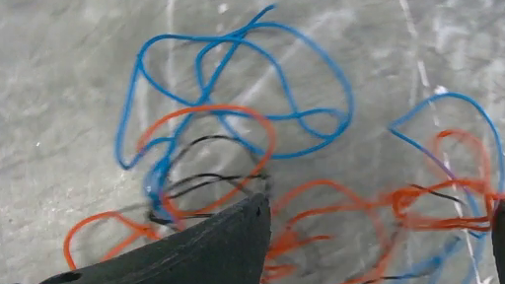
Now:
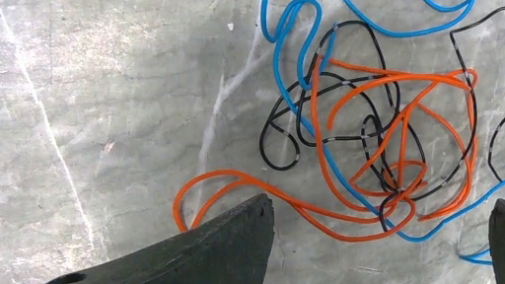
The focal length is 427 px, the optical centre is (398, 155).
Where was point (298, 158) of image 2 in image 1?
hidden
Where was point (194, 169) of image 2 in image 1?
out of view
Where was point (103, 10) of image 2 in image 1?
[41, 204]
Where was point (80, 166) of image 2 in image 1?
out of view
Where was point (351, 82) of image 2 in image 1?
hidden
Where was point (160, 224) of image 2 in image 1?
out of view
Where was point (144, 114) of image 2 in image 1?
hidden
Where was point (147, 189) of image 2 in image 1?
out of view
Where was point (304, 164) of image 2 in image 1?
out of view
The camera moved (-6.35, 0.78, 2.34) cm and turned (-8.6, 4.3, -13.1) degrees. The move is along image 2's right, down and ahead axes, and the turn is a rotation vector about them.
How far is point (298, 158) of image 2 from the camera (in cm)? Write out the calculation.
Same point in image 1: hidden, so can't triangulate
Estimated depth ≈ 18.4 cm
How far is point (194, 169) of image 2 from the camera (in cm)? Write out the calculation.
Same point in image 1: out of view, so can't triangulate
Estimated depth ≈ 16.7 cm
